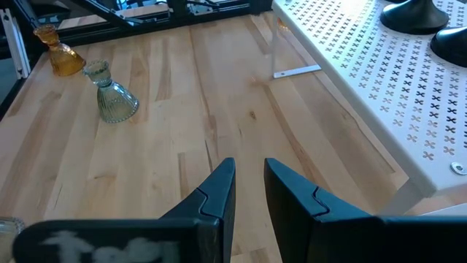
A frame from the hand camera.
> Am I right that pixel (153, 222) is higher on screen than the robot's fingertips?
no
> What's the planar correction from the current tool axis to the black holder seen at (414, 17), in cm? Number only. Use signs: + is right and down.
(19.5, -8.2)
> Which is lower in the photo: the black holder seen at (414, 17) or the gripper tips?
the gripper tips
